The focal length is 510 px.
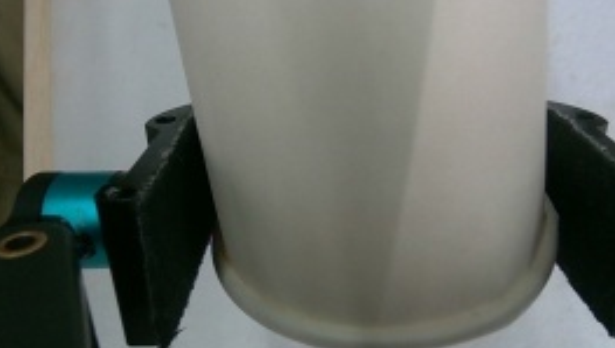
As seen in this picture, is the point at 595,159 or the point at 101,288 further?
the point at 101,288

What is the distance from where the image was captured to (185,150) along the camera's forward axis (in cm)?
9.5

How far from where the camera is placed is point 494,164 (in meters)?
0.07

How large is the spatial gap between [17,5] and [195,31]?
0.29m

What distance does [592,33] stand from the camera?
0.715 feet

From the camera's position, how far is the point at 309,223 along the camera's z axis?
0.254 ft

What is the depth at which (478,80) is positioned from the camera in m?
0.07

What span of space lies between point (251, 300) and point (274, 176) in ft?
0.08

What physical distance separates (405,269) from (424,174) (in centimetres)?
1.5

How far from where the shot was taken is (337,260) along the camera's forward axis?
0.08 m

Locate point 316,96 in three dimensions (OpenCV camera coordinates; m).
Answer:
(0.001, -0.011, 0.070)

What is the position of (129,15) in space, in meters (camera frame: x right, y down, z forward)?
(-0.073, -0.066, 0.212)

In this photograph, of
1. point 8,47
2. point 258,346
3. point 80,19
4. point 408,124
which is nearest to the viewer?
point 408,124

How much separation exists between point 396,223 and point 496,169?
0.69 inches

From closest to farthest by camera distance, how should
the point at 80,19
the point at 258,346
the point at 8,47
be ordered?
the point at 258,346
the point at 80,19
the point at 8,47

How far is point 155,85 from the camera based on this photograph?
0.20 meters

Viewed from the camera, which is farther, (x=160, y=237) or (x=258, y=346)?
(x=258, y=346)

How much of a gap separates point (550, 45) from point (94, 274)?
0.20 m

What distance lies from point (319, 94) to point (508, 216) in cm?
3.6

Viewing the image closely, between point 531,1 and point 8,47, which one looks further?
point 8,47

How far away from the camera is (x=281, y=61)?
0.07m

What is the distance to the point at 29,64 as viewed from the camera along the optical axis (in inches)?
8.09

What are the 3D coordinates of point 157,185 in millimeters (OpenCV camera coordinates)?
(-24, 2, 82)
